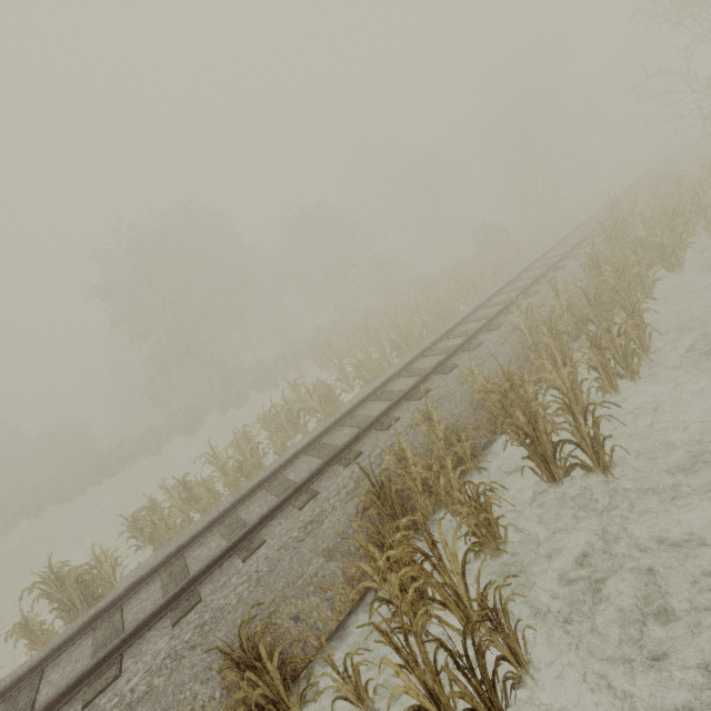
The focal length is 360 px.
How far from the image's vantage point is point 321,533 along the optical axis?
19.4 feet

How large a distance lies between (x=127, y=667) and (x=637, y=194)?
20689 mm

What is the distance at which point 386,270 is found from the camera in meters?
29.3

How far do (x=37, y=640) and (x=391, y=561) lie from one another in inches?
378

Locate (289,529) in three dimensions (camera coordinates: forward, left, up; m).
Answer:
(6.24, 1.16, -3.05)

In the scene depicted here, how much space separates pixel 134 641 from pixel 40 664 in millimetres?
2182

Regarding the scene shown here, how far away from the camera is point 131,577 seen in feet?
25.7

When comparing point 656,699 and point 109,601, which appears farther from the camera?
point 109,601

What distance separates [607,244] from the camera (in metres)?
10.9

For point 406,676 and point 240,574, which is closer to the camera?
point 406,676

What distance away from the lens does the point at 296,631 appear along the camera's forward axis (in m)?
4.72

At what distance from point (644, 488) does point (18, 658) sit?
14.5m

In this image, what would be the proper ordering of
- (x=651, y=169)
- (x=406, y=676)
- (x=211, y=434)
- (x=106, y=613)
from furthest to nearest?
(x=651, y=169) → (x=211, y=434) → (x=106, y=613) → (x=406, y=676)

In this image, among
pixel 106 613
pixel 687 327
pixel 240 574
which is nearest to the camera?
pixel 240 574

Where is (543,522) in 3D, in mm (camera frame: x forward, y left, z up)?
(5148, -2727, -2421)

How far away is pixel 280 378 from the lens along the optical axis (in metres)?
26.6

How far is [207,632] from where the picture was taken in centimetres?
509

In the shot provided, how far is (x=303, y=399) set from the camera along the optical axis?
45.3 ft

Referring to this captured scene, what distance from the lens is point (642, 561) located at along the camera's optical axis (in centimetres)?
406

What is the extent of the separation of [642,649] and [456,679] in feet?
6.49

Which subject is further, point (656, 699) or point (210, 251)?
point (210, 251)

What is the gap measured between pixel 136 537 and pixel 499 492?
10.3m

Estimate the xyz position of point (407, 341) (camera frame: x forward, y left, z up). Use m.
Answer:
(14.14, -2.05, 0.55)
